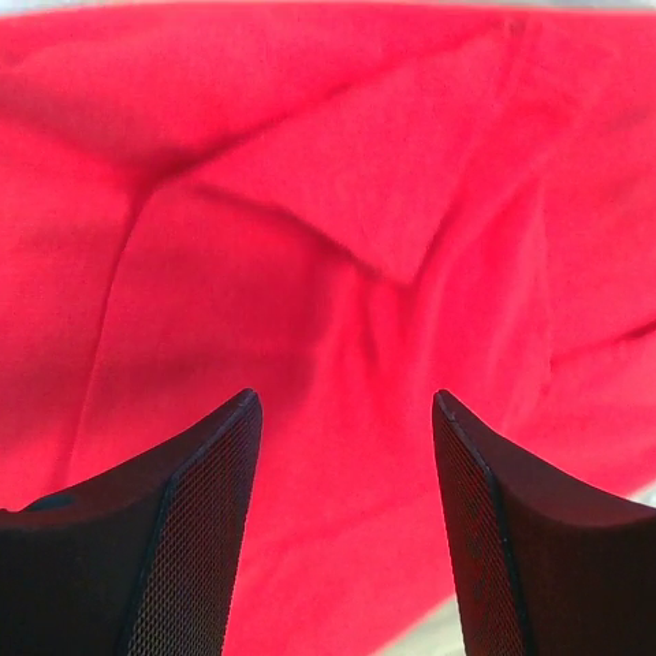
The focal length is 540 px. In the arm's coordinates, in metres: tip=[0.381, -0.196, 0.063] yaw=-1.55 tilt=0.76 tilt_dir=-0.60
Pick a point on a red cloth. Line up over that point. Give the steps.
Red cloth: at (345, 212)
Where the gripper would land: (292, 362)
Gap right in the image ~ 0.012 m
Gap up in the image ~ 0.051 m
Image right, in the arm's axes = (cos(yaw), sin(yaw)) = (cos(-1.55), sin(-1.55)) = (0.021, -1.000)
Image up, in the arm's axes = (-sin(yaw), cos(yaw)) = (1.000, 0.021)
Move = gap right * image right + gap up * image up = 0.012 * (0.021, -1.000) + 0.051 * (1.000, 0.021) = (0.051, -0.011) m
New position = tip + move = (0.381, -0.196) + (0.051, -0.011) = (0.432, -0.207) m
Distance to move = sqrt(0.051**2 + (-0.011)**2) = 0.052 m
Lined up to begin with (within 0.02 m)? 0.052 >= 0.02, so no
